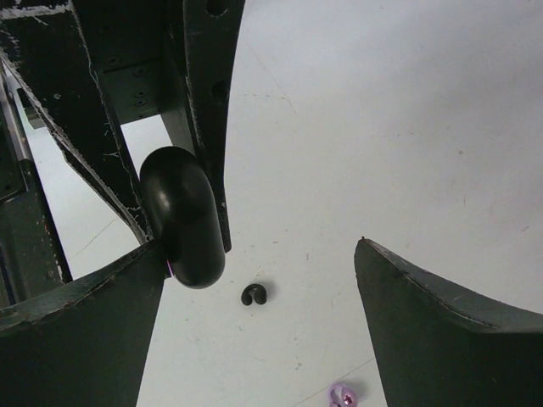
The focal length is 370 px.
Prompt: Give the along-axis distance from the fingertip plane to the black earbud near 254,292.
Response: 8.8 cm

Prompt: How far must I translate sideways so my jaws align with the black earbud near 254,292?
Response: Left 0.7 cm

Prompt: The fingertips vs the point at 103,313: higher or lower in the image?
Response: Higher

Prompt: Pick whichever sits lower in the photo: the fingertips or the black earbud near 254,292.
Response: The black earbud near 254,292

